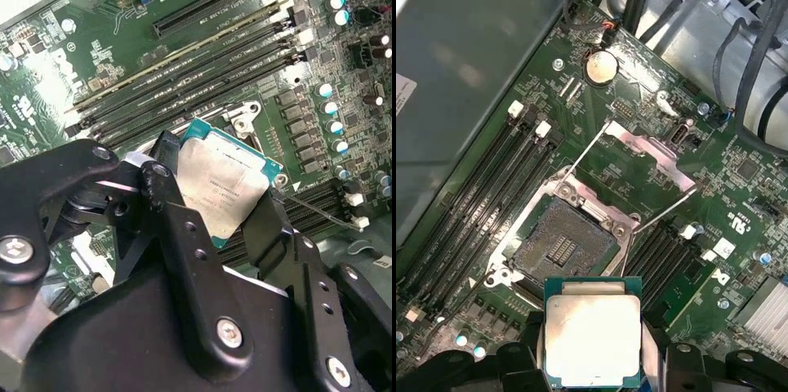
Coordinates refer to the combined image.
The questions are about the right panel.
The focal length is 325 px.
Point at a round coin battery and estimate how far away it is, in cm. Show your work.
Pixel: (599, 67)
Endpoints: (586, 82), (613, 55)
Apparent span = sqrt((613 - 586)^2 + (82 - 55)^2) = 38 px
Actual span ≈ 2.3 cm
Depth = focal length * actual span / apparent span = 325 * 2.3 / 38 = 19.7 cm
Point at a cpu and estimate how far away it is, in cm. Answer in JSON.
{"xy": [593, 338], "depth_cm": 14.5}
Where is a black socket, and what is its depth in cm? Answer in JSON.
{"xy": [559, 243], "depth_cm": 22.5}
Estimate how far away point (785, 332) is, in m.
0.23
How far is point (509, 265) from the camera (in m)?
0.22
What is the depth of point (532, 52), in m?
0.21
